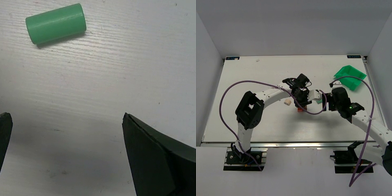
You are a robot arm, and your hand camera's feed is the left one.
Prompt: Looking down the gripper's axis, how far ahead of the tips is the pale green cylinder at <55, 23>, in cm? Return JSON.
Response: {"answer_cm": 10.9}

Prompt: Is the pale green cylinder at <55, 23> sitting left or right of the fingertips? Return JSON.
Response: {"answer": "left"}

